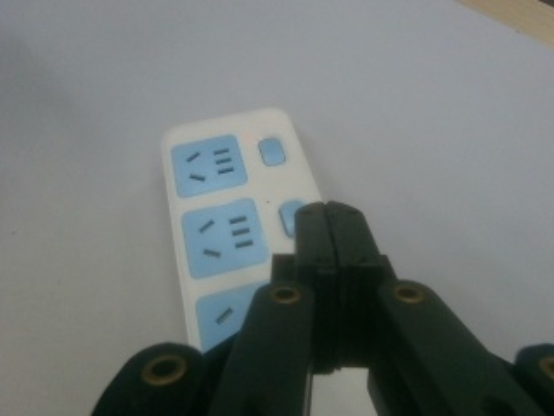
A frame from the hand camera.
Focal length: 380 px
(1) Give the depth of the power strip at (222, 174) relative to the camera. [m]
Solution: 0.186 metres.
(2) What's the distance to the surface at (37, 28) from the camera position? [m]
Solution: Roughly 0.299 metres from the viewpoint.
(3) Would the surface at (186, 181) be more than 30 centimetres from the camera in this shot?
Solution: No.
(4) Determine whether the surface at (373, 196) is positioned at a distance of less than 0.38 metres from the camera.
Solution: Yes.
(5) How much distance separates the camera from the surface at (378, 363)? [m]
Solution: Around 0.073 metres.
